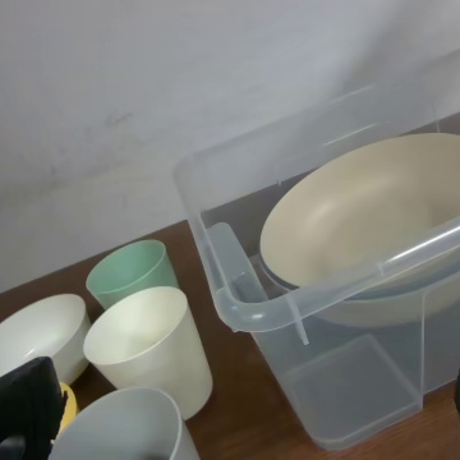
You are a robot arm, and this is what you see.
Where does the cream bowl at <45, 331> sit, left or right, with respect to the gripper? Left.
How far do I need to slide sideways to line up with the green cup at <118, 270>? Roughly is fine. Left by 14 cm.
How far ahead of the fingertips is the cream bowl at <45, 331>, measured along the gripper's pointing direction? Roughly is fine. Approx. 28 cm.
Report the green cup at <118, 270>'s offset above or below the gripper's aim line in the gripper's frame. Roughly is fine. Down by 14 cm.
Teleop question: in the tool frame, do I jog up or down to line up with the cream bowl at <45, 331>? Down.
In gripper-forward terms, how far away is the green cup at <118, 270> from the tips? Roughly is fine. Approx. 27 cm.
